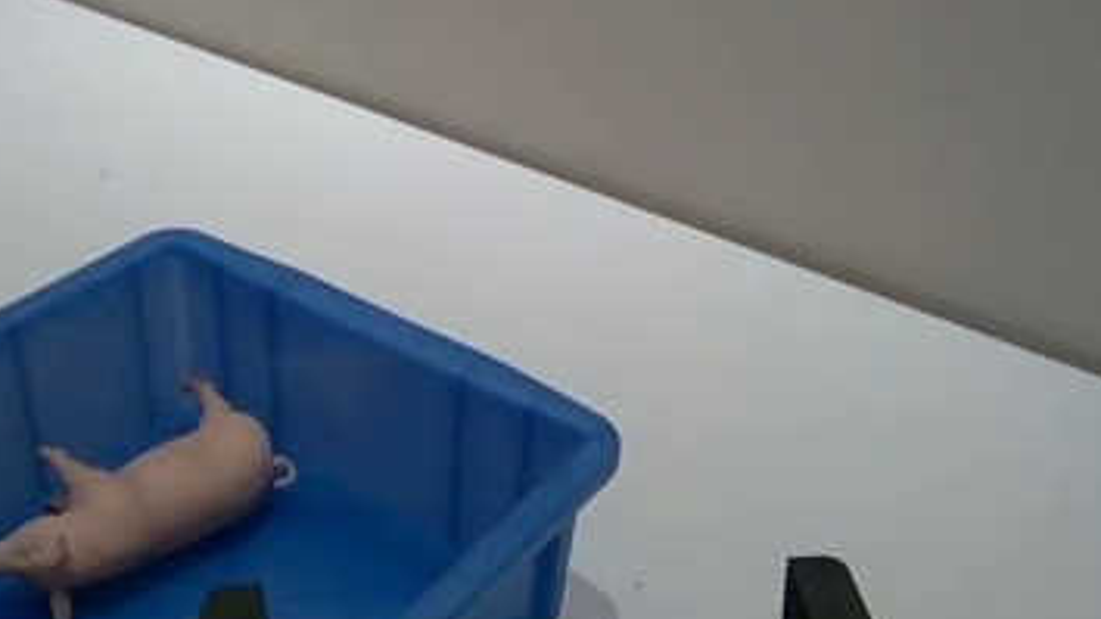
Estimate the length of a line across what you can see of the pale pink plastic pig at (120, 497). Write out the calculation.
Real span ≈ 8.7 cm
Edge pixels: (5, 574), (249, 414)
Span in pixels = √((249 − 5)² + (574 − 414)²) = 292 px
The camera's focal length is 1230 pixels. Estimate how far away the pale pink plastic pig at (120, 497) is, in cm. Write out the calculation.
Distance from the camera = focal length × real span / span in pixels = 1230 × 8.7 / 292 = 36.6 cm
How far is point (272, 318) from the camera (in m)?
0.391
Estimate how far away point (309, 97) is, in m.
0.665
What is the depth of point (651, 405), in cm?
46.5
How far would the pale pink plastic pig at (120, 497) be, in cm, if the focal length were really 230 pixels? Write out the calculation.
Distance from the camera = focal length × real span / span in pixels = 230 × 8.7 / 292 = 6.9 cm
